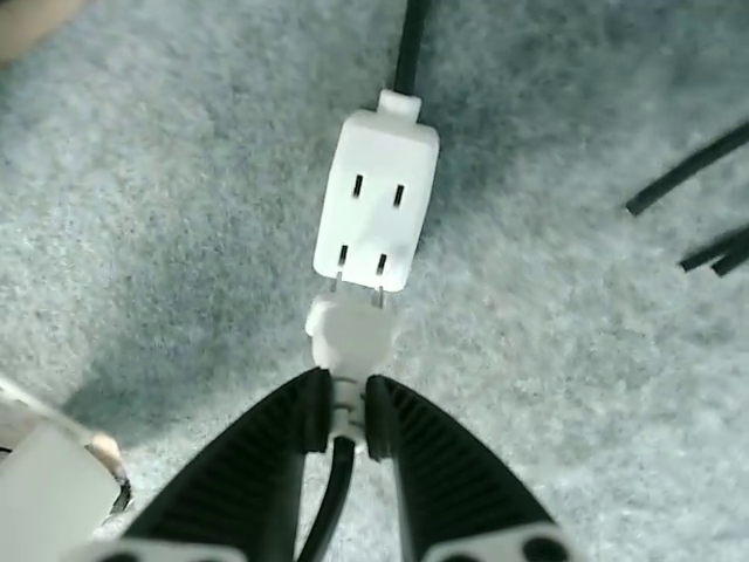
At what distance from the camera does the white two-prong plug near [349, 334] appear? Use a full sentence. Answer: In this image, the depth of the white two-prong plug near [349, 334] is roughly 13 cm.
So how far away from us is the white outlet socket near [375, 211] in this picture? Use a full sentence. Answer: The white outlet socket near [375, 211] sits 15 cm from the camera.
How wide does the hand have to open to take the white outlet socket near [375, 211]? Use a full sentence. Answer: Width-wise, the white outlet socket near [375, 211] comes in at 3 cm.
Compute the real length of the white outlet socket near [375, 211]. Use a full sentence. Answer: End to end, the white outlet socket near [375, 211] spans about 6 cm.
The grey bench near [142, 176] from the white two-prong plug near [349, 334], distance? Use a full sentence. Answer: In the real scene, the grey bench near [142, 176] and the white two-prong plug near [349, 334] are separated by 9 cm, point to point.
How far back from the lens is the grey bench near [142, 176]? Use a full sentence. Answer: In this image, the depth of the grey bench near [142, 176] is roughly 17 cm.
